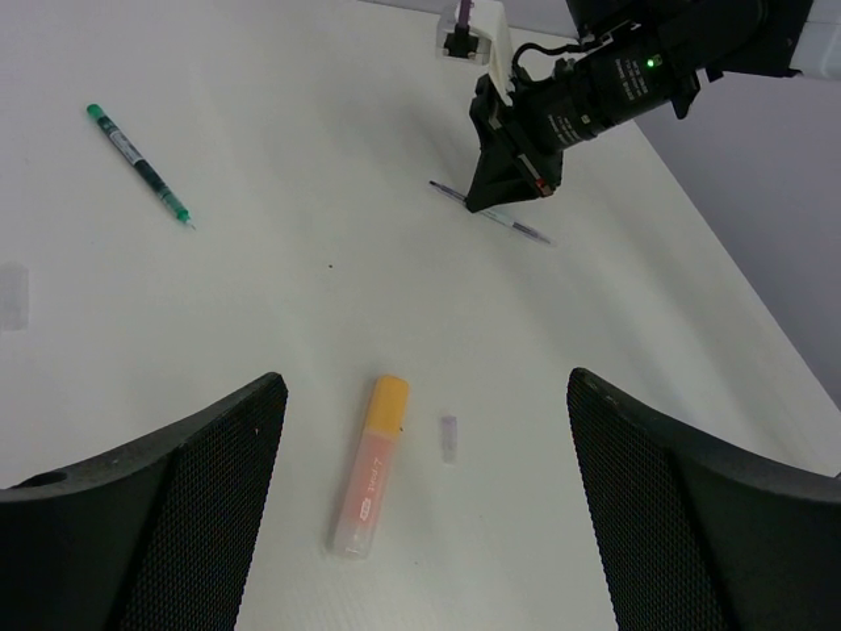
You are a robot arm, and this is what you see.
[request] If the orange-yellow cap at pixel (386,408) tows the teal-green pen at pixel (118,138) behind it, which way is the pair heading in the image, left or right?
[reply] Right.
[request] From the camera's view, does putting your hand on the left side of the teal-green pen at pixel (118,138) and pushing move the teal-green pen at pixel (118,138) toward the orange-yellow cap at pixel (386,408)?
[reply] Yes.
